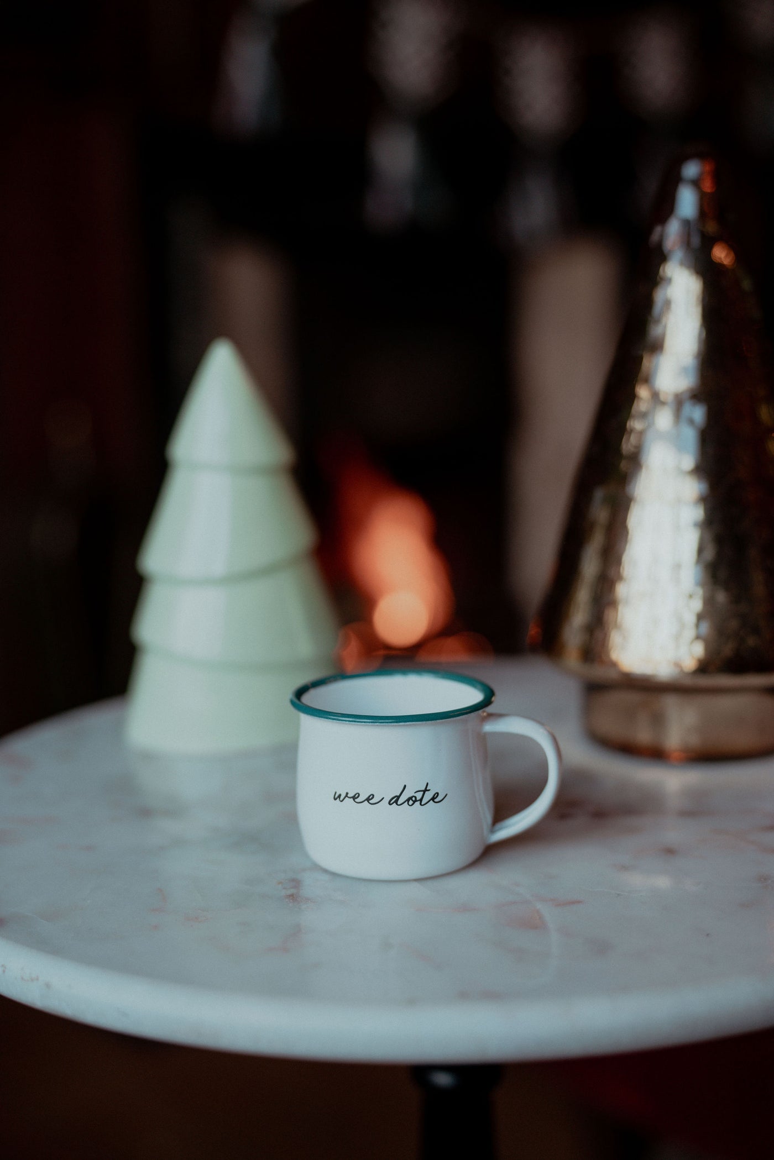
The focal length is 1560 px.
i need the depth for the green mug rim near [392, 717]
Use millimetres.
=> 456 mm.
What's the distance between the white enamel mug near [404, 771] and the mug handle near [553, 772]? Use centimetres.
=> 5.1 cm.
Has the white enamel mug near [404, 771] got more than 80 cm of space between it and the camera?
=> No.
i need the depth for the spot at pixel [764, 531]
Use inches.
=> 22.1 in.
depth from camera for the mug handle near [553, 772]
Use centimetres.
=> 48.3 cm.
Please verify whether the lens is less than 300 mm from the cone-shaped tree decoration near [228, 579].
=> No.
